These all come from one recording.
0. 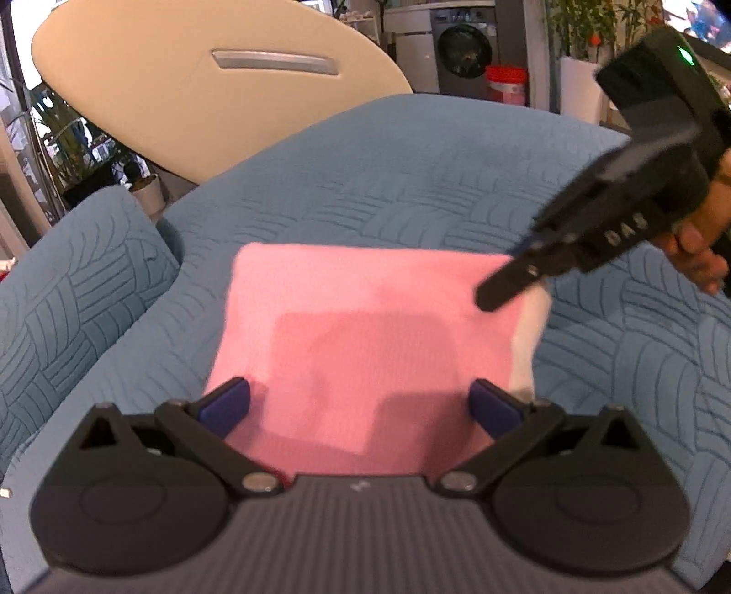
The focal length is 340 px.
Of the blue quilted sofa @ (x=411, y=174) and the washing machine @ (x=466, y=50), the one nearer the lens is the blue quilted sofa.
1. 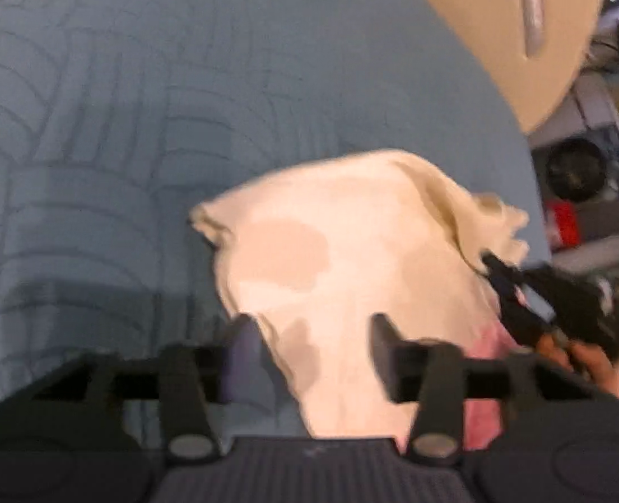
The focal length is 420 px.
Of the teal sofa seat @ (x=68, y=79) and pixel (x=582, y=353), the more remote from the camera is pixel (x=582, y=353).
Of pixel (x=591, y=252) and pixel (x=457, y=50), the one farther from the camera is pixel (x=591, y=252).
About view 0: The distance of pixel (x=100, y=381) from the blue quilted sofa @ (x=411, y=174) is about 48.6cm.
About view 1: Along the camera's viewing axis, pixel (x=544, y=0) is 74.0cm out.
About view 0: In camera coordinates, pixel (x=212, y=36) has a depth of 56.2cm.
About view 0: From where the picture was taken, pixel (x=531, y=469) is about 6.1cm away.
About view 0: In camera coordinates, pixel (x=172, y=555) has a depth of 4.1cm.
